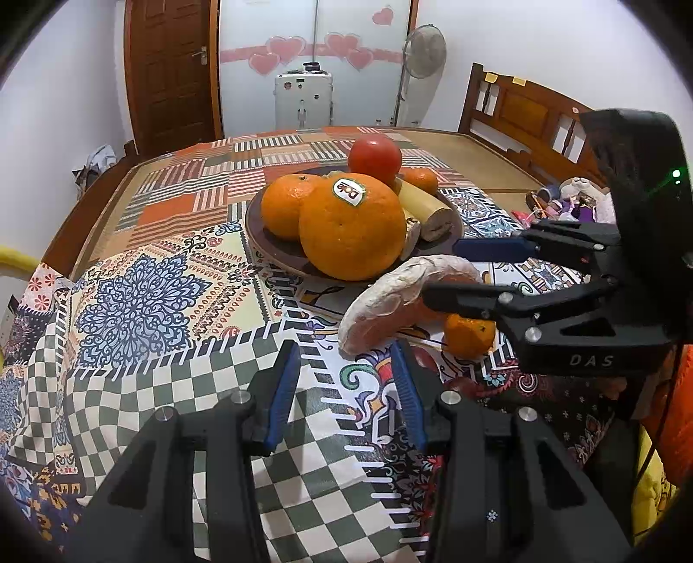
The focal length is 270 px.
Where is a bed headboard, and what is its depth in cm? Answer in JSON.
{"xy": [528, 112], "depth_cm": 95.4}
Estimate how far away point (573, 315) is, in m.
0.09
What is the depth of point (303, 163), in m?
0.82
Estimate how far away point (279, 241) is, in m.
0.20
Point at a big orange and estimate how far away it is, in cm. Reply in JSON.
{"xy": [352, 223], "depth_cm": 14.2}
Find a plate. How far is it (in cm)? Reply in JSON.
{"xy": [287, 255], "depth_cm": 19.4}
